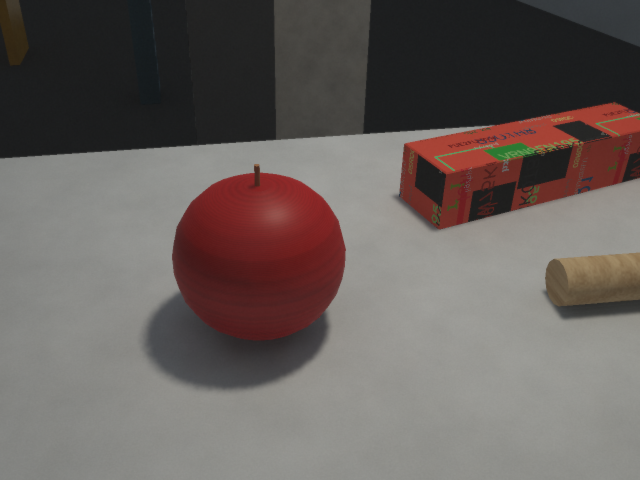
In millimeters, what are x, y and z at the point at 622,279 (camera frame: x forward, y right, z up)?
(344, 155, -20)

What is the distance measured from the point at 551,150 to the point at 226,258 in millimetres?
245

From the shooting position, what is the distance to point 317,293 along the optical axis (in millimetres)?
298

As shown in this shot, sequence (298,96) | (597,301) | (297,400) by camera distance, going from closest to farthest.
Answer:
(297,400), (597,301), (298,96)

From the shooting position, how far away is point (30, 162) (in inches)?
19.15

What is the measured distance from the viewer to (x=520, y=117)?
2732mm

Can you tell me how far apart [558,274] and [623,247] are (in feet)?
0.275

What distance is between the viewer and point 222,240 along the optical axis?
0.285 metres

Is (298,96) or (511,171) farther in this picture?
(298,96)

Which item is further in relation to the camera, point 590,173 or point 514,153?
point 590,173

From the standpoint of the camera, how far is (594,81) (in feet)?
10.245

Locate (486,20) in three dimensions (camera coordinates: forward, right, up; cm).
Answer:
(400.9, 99.4, 131.0)

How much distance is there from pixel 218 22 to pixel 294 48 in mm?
457

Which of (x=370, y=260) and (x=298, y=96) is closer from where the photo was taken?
(x=370, y=260)

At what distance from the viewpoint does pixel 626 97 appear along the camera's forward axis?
9.687 ft

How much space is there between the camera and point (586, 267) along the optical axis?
34.4cm

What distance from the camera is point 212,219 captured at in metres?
0.291

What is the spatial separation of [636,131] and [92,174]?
1.235ft

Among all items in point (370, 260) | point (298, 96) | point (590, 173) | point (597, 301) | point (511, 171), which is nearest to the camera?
point (597, 301)

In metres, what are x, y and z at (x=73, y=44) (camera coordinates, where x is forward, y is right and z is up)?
(3.441, -1.263, 1.002)

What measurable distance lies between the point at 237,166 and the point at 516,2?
4.413m

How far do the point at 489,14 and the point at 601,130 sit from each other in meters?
3.994

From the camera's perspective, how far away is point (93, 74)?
306.4 cm
